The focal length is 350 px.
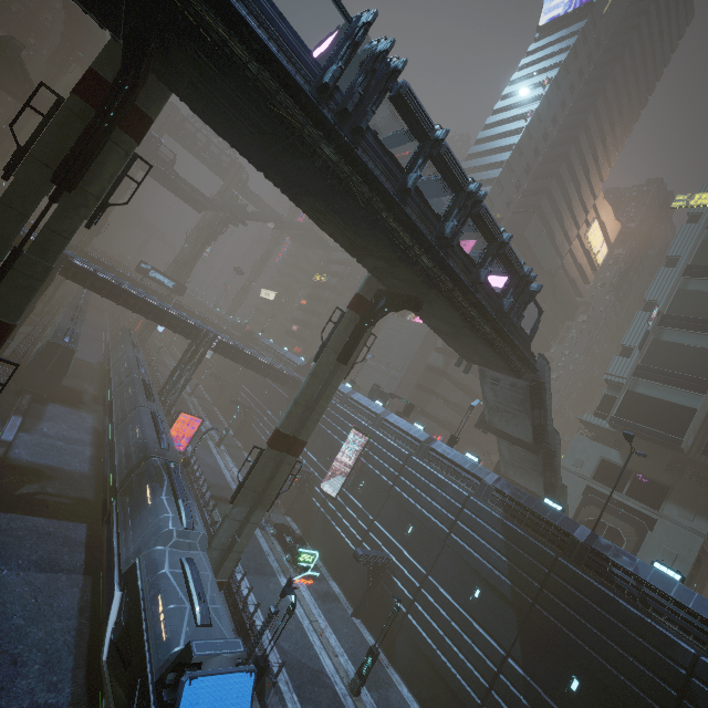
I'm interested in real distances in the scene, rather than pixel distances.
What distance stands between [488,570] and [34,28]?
11730 cm

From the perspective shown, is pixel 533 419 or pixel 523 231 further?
pixel 523 231

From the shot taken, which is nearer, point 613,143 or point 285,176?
point 285,176

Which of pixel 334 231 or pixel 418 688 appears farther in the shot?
pixel 418 688

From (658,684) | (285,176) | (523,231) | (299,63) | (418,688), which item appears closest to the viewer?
(299,63)

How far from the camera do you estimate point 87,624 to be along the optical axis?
16203mm

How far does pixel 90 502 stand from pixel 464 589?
25079 mm

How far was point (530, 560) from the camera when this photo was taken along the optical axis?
67.3ft

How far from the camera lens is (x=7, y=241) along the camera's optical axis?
11922mm

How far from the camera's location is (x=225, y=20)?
920 cm

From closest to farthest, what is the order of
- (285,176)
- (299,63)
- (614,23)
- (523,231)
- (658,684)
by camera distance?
1. (299,63)
2. (285,176)
3. (658,684)
4. (523,231)
5. (614,23)

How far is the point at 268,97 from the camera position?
10.4m

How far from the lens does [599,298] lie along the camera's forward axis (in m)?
79.7

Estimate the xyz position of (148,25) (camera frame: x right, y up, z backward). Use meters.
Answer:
(-5.75, 9.19, -9.92)

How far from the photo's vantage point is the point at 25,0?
67.9 meters

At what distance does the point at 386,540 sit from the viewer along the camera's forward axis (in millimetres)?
27188

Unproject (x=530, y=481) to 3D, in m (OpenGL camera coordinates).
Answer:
(15.22, -11.02, -30.53)

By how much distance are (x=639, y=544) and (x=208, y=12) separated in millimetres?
45472

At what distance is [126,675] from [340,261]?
227 feet

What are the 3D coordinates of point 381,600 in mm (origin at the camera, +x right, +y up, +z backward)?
(1960, -17796, -25594)

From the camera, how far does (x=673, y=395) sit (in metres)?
33.1

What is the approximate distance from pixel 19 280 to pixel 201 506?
20.6 m

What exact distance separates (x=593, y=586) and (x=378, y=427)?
18.9 meters
